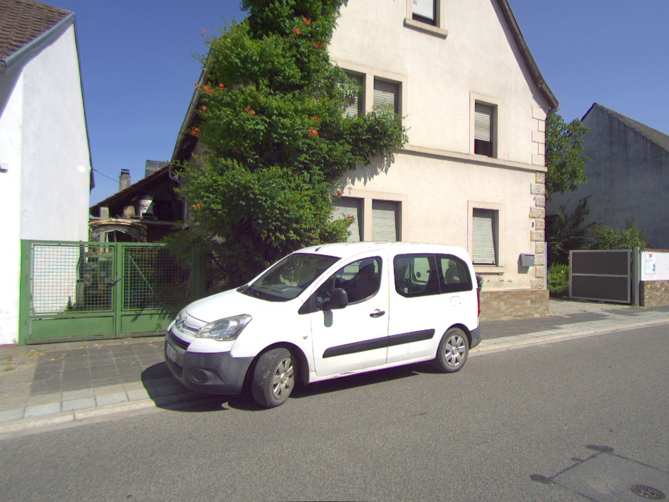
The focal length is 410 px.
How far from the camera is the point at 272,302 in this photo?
4.44m

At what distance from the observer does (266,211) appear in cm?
702

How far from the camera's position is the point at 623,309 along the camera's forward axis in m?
12.8

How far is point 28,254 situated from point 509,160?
35.5 ft

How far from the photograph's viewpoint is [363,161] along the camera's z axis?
9.02 meters

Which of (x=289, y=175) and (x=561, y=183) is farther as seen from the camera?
(x=561, y=183)

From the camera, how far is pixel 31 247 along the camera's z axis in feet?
23.7

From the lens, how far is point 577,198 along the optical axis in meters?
22.7

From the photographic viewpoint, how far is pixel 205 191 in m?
6.90

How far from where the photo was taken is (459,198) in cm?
1028

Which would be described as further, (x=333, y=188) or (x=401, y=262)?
(x=333, y=188)

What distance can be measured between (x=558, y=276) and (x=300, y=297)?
54.0 ft

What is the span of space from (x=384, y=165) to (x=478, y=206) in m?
3.09

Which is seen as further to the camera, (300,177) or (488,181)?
(488,181)

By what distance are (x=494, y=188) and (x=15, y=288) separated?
408 inches

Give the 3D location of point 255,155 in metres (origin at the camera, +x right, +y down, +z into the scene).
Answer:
(-1.47, -1.70, 7.61)

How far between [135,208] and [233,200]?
12.5 meters

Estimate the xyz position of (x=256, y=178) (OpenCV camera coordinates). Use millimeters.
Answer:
(-1308, -1170, 6905)

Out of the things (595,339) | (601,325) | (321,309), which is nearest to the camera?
(321,309)

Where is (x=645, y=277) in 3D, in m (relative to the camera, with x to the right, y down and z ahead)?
(10.85, 0.90, 14.49)

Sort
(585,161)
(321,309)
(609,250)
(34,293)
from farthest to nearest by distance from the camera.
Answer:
1. (585,161)
2. (609,250)
3. (34,293)
4. (321,309)

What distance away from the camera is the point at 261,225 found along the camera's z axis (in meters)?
7.10

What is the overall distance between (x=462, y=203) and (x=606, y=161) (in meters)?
16.1
